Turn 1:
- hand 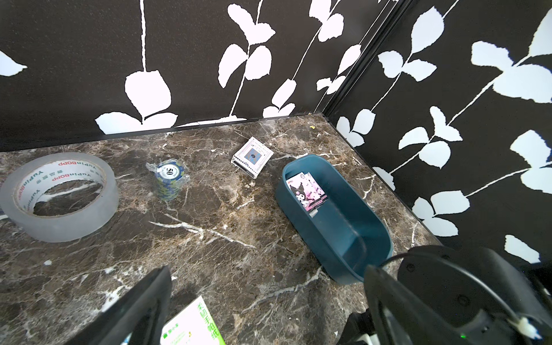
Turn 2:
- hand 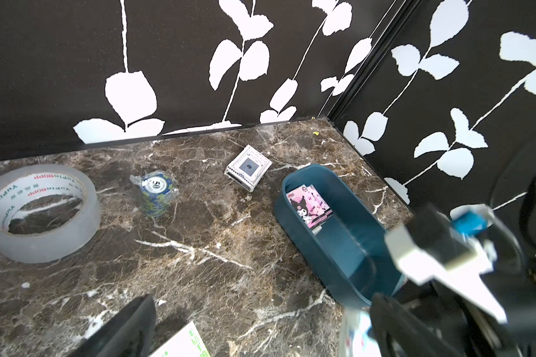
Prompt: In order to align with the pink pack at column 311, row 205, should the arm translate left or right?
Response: Confirmed: right.

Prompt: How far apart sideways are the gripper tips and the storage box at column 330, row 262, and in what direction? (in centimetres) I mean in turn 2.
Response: Roughly 9.6 cm right for the storage box at column 330, row 262.

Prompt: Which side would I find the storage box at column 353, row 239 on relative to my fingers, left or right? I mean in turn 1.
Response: Right, judging by the image.

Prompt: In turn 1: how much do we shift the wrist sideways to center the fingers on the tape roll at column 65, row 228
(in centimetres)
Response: It's 24.0 cm left.

